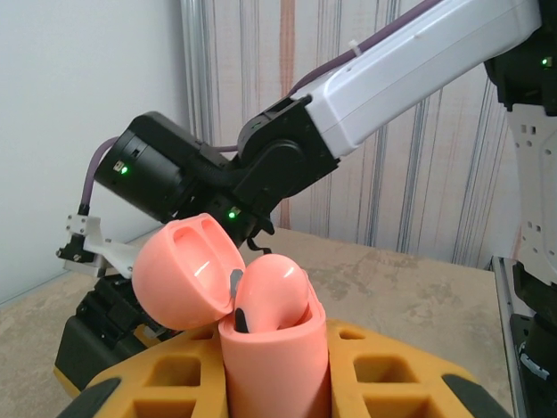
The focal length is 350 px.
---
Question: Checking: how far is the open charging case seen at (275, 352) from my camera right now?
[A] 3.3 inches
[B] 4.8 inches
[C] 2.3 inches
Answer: C

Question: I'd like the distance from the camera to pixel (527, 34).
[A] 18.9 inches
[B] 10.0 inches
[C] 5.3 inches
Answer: B

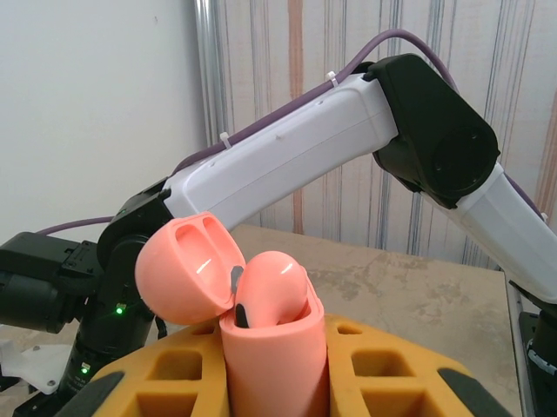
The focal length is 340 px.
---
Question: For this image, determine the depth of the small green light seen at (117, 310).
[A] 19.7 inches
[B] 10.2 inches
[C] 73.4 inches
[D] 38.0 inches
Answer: B

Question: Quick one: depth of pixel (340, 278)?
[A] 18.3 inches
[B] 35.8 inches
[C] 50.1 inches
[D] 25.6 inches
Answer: D

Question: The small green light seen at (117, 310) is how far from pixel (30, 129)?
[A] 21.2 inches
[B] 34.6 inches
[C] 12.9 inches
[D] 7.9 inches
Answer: A

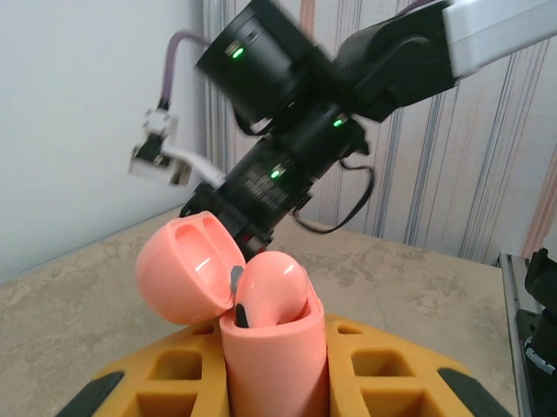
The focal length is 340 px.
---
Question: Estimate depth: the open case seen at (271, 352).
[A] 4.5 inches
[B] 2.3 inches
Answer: B

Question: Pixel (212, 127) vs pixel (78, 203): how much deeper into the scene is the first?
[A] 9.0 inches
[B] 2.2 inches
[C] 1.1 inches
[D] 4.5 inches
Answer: A

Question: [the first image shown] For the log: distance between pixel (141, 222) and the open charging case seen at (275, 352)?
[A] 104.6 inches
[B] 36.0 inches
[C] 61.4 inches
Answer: B

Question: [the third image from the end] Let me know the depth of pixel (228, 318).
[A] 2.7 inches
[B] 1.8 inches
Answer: A

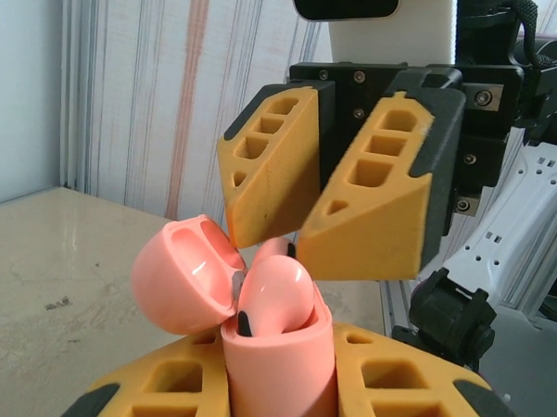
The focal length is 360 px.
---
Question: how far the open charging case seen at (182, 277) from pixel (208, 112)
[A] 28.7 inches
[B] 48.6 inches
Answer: A

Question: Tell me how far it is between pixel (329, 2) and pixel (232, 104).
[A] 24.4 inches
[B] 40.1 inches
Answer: A

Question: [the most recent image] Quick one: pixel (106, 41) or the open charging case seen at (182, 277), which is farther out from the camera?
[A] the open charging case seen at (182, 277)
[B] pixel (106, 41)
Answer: B

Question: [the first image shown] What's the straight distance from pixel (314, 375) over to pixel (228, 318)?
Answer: 0.8 inches

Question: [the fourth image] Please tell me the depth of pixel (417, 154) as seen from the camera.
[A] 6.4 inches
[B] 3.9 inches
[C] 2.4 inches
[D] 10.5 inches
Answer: B

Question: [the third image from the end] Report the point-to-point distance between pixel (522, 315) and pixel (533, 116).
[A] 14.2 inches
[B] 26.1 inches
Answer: A

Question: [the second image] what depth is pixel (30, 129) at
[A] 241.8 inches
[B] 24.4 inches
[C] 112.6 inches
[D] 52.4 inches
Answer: B

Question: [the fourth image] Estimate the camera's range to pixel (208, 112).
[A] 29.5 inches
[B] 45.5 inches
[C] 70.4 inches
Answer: A

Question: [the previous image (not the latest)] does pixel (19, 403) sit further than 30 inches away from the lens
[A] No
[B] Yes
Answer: A

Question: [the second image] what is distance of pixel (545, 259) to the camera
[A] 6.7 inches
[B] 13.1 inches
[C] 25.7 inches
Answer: B

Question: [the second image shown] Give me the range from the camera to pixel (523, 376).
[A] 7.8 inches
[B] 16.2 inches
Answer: B

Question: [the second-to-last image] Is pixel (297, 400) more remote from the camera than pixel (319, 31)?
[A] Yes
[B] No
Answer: B

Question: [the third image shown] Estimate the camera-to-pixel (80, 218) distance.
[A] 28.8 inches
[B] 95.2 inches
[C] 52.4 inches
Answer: A

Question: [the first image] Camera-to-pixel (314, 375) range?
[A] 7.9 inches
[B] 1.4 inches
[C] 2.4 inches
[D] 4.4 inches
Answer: C

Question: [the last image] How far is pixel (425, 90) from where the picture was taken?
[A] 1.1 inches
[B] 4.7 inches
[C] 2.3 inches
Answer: B

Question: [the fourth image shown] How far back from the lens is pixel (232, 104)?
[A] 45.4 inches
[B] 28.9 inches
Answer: B

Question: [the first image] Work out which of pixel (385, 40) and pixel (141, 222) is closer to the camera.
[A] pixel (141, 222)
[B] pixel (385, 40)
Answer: B

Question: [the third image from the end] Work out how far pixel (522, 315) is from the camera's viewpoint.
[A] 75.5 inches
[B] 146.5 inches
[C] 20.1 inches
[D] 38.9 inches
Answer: C

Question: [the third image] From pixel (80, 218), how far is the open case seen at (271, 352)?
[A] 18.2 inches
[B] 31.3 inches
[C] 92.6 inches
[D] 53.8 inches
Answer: B

